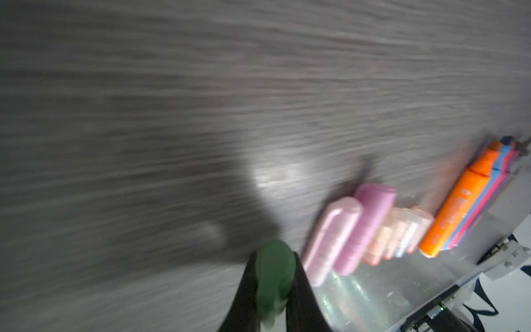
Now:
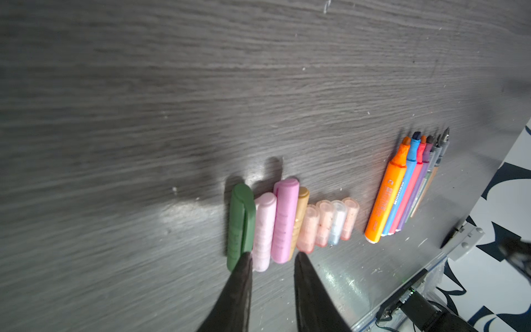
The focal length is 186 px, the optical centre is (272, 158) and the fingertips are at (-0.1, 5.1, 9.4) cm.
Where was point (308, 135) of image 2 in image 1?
[403, 132]
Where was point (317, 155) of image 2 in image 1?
[404, 155]
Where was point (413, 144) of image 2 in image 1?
[502, 150]
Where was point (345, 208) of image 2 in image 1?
[417, 218]
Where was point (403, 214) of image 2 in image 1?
[467, 228]
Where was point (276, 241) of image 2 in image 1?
[347, 252]
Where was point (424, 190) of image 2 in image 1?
[492, 203]
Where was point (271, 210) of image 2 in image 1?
[355, 217]
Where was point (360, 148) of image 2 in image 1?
[445, 151]
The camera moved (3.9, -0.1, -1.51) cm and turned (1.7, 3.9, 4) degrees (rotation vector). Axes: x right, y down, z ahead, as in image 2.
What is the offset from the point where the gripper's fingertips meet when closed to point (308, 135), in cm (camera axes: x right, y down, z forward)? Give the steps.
Same point in image 1: (403, 132)
Lens distortion: small
Without the rotation = (403, 132) rotated by (-1.7, -3.9, -4) degrees = (383, 130)
Shift in x = 383 - 308 = 75 px
Pixels from centre = 383 - 272 = 111 px
Depth = (focal length × move right - pixels from centre × move ahead) / shift = (186 × 3.9 - 111 × (-1.51)) / 75 = (725.4 - (-167.61)) / 75 = 893.01 / 75 = 11.9 cm
Right of the camera = (x - centre x) × depth / focal length = (308 - 272) × 11.9 / 186 = 2.3 cm
Down from the camera = (y - centre y) × depth / focal length = (135 - 158) × 11.9 / 186 = -1.5 cm
From the fingertips = (right, down, depth) - fingertips = (2.3, -1.5, 11.9) - (-0.1, 5.1, 9.4) = (2.4, -6.6, 2.5) cm
If I closed now, would that point be between the fingertips? no
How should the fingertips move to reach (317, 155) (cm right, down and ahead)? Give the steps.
Same point in image 1: (404, 155)
Lens distortion: small
Without the rotation = (404, 155) rotated by (-1.7, -3.9, -4) degrees = (385, 152)
Shift in x = 385 - 317 = 68 px
Pixels from centre = 385 - 272 = 113 px
Depth = (focal length × move right - pixels from centre × move ahead) / shift = (186 × 3.9 - 113 × (-1.51)) / 68 = (725.4 - (-170.63)) / 68 = 896.03 / 68 = 13.2 cm
Right of the camera = (x - centre x) × depth / focal length = (317 - 272) × 13.2 / 186 = 3.2 cm
Down from the camera = (y - centre y) × depth / focal length = (155 - 158) × 13.2 / 186 = -0.2 cm
From the fingertips = (right, down, depth) - fingertips = (3.2, -0.2, 13.2) - (-0.1, 5.1, 9.4) = (3.3, -5.3, 3.8) cm
If I closed now, would that point be between the fingertips? no
